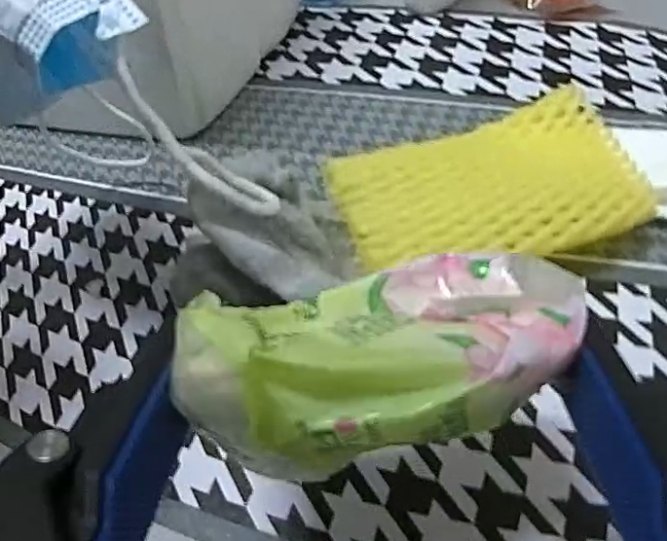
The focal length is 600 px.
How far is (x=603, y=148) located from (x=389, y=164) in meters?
0.08

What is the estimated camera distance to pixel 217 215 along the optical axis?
182mm

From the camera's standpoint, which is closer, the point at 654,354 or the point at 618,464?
the point at 618,464

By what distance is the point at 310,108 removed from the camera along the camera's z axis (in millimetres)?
308

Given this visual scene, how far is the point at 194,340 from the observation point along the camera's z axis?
0.09 meters

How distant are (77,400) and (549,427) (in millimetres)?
152

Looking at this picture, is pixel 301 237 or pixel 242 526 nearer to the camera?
pixel 242 526

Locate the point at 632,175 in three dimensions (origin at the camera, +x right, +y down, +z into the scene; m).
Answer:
(0.111, -0.032, 0.200)

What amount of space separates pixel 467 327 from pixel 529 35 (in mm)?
317

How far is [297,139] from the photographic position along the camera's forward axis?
28.8 cm

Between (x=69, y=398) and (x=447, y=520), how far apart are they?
12.8cm

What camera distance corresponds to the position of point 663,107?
27.5 centimetres

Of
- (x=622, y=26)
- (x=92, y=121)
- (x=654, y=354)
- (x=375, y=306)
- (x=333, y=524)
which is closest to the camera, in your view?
(x=375, y=306)

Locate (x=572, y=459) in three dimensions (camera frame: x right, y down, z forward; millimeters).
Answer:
(66, 56, 156)

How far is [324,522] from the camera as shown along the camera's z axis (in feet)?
0.51

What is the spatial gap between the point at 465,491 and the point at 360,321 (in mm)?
81

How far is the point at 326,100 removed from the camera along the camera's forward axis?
312mm

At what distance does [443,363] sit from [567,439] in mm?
98

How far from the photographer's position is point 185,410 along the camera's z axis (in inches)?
3.47

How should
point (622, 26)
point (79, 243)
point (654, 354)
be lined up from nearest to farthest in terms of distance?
1. point (654, 354)
2. point (79, 243)
3. point (622, 26)

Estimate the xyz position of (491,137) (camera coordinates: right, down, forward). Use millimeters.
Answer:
(62, -51, 224)

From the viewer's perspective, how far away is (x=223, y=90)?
0.31 meters

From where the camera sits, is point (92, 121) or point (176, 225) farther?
point (92, 121)
